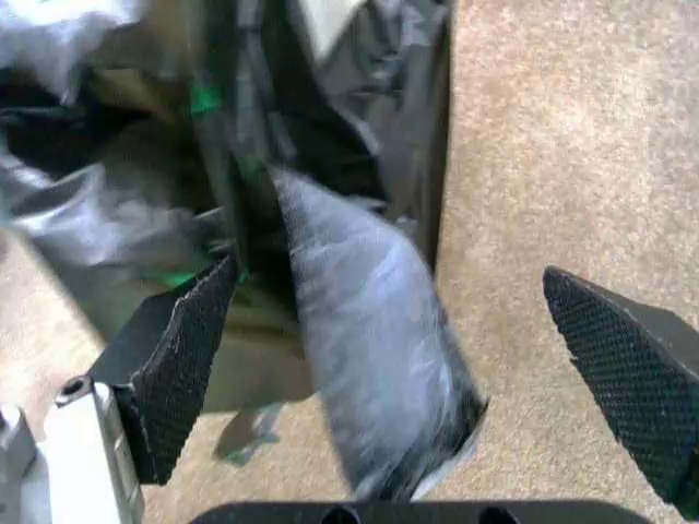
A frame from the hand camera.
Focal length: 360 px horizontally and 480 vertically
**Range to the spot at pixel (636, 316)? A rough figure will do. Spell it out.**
eight centimetres

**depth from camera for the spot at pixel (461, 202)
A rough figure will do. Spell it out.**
forty-one centimetres

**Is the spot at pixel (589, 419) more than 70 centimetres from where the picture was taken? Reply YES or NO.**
NO

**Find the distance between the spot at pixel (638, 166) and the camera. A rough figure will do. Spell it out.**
thirty-nine centimetres

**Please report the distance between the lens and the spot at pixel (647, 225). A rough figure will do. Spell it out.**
thirty-seven centimetres

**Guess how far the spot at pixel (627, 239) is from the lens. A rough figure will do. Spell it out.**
thirty-seven centimetres

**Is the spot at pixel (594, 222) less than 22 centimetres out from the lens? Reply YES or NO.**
NO

